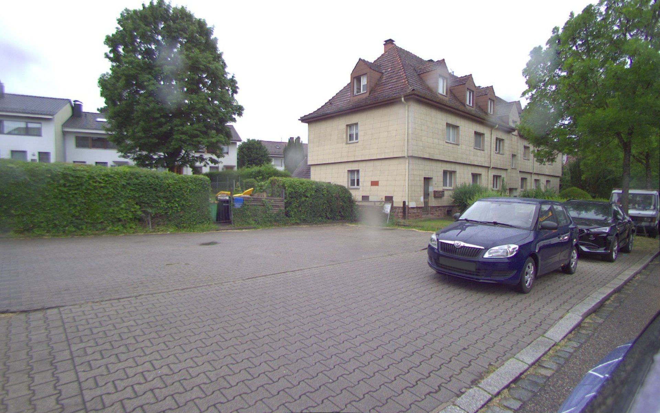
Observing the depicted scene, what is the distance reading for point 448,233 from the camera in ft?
18.7

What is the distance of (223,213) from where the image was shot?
1435 cm

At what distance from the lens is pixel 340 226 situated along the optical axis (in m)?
15.9

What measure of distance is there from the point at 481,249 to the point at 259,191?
40.7 feet

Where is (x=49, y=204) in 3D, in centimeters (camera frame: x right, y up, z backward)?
(-793, -5, -979)

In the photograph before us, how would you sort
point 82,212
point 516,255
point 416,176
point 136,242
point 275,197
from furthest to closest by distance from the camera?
point 416,176 → point 275,197 → point 82,212 → point 136,242 → point 516,255

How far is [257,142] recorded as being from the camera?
53.6 m

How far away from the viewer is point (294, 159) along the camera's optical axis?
36.9m

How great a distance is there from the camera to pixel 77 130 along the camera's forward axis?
1427 inches

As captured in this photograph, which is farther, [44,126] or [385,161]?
[44,126]

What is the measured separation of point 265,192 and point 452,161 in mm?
11335

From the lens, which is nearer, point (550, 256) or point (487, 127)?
point (550, 256)

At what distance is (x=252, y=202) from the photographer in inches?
561

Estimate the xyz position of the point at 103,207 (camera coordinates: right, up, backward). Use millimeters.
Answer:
(-6955, -146, -10717)

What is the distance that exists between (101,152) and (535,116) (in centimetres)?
4120

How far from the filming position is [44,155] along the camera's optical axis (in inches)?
1303

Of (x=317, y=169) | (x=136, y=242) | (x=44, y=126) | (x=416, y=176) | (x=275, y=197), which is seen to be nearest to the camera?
(x=136, y=242)

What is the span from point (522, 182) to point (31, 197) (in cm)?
3124

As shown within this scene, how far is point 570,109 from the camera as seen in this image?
12783mm

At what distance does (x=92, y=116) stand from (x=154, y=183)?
37444 millimetres

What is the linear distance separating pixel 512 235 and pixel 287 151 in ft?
109

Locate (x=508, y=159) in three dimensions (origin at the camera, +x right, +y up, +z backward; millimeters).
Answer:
(13941, 3161, -25980)

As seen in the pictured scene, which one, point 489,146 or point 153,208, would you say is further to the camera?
point 489,146
